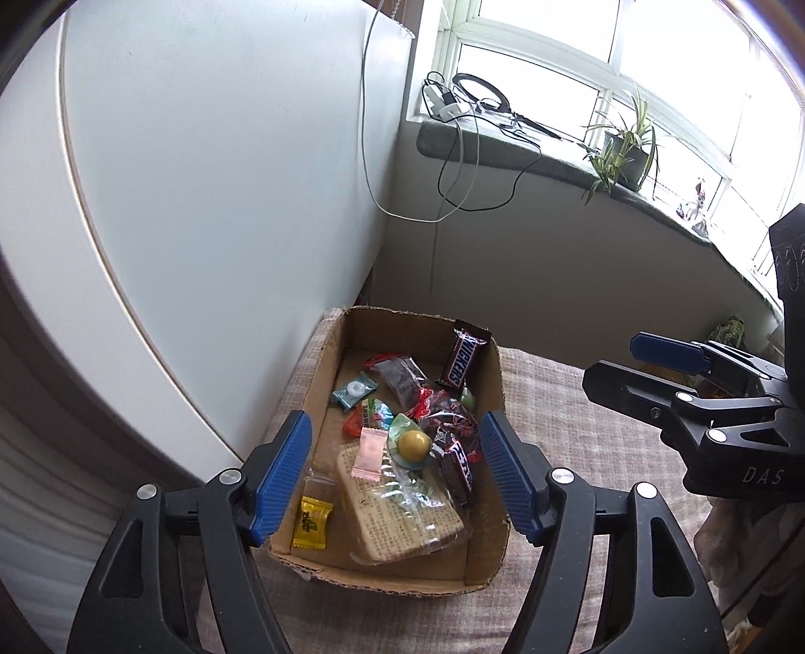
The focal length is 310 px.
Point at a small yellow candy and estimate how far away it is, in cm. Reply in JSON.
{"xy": [415, 443], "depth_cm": 23.9}
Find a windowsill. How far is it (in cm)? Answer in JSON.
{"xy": [563, 162], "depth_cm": 50.6}
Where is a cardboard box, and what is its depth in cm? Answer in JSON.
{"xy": [365, 332], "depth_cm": 34.6}
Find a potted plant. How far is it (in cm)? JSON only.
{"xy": [624, 162], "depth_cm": 43.5}
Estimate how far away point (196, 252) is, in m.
0.144
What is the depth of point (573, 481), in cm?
7.0
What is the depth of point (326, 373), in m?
0.298
